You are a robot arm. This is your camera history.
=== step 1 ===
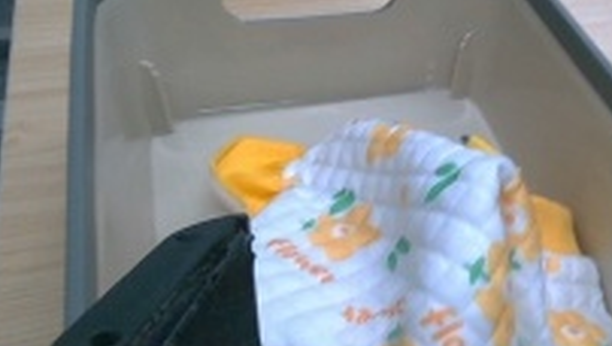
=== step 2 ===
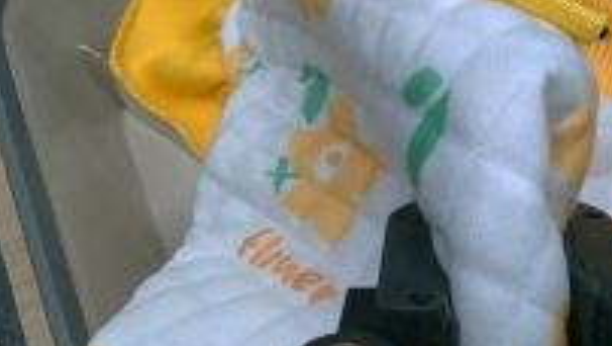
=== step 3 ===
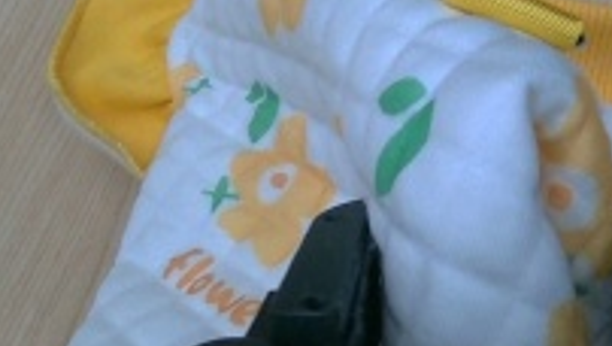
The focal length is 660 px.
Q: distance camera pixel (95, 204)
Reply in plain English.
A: The camera sees pixel (95, 204) at a depth of 7.7 inches.
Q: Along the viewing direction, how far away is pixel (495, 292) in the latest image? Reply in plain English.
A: Pixel (495, 292) in the latest image lies at roughly 2.8 inches from the camera.
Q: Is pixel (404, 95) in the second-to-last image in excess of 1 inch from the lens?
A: yes
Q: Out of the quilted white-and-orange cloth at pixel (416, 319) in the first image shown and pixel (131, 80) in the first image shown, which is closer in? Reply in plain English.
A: Between the quilted white-and-orange cloth at pixel (416, 319) in the first image shown and pixel (131, 80) in the first image shown, the lens is nearest to the quilted white-and-orange cloth at pixel (416, 319) in the first image shown.
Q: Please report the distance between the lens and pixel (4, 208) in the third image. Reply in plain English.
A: The distance from the camera to pixel (4, 208) in the third image comes out to 8.0 inches.
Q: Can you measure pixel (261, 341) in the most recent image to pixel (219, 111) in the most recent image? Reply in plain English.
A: The distance from pixel (261, 341) in the most recent image to pixel (219, 111) in the most recent image is 4.0 inches.
